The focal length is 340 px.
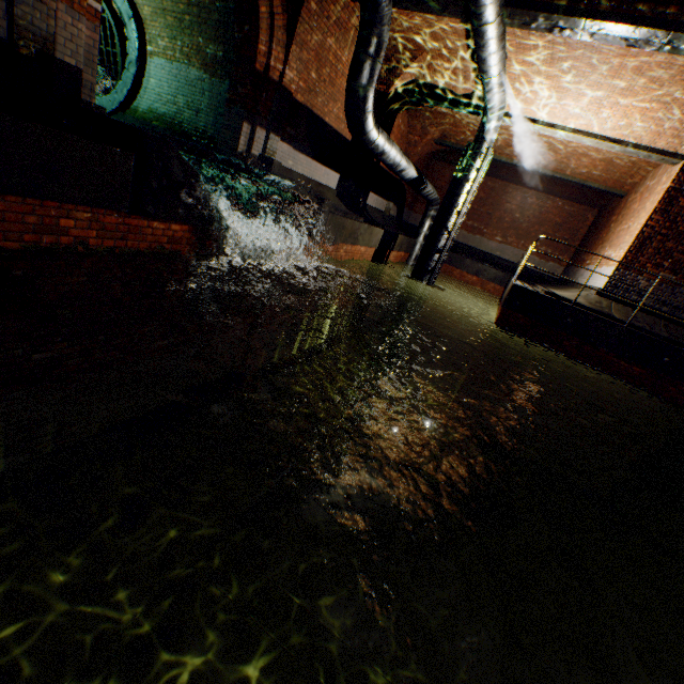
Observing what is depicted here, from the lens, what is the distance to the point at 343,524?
6.95 metres

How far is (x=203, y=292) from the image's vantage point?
241 inches

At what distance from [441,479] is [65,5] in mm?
11093

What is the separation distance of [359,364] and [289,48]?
31.2 feet

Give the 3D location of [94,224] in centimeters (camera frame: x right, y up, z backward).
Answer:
(-296, 140, -409)

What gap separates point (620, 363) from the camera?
27.9 ft

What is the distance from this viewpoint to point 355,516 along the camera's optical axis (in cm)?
722

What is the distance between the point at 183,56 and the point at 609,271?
1348 cm

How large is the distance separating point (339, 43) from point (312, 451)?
11.0m

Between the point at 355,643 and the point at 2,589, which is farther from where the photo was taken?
the point at 355,643

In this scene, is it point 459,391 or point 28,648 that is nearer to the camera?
point 28,648

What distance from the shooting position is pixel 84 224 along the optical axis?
4008mm

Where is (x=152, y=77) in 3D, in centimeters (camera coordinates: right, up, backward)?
(-540, 753, -973)

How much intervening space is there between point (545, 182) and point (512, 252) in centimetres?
383

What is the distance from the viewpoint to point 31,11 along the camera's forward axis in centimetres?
429

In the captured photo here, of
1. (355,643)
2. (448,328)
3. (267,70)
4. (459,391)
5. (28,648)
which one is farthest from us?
(448,328)

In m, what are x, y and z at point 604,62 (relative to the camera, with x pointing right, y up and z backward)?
(5.51, 5.87, -7.18)

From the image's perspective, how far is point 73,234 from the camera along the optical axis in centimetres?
395

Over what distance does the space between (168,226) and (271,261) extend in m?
2.82

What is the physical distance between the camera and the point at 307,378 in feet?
34.3

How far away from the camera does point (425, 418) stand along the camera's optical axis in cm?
1048

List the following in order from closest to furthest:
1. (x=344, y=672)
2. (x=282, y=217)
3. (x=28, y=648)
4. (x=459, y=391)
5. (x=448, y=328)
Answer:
1. (x=28, y=648)
2. (x=344, y=672)
3. (x=282, y=217)
4. (x=459, y=391)
5. (x=448, y=328)

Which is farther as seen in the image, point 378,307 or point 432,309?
point 432,309
